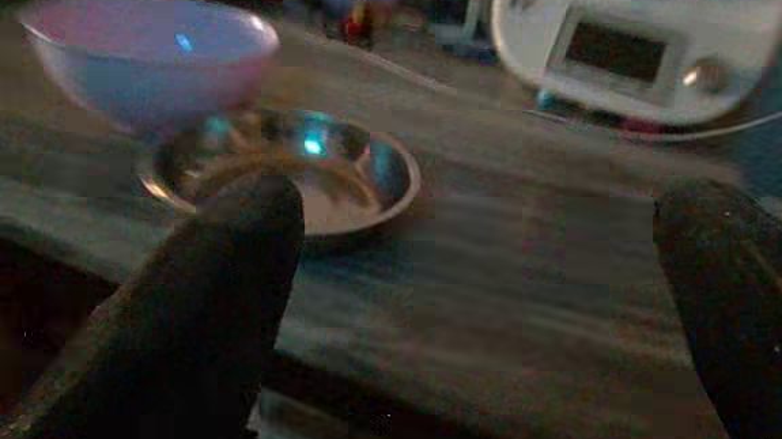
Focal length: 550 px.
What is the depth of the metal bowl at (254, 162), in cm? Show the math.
Actual span ≈ 14.6 cm
Opposite edges: (166, 141), (411, 201)
Span in pixels = sqrt((411 - 166)^2 + (201 - 141)^2) = 252 px
Depth = focal length * actual span / span in pixels = 550 * 14.6 / 252 = 31.9 cm
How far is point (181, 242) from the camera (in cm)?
7.1
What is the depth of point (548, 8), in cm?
57.3
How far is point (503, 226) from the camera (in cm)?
33.1
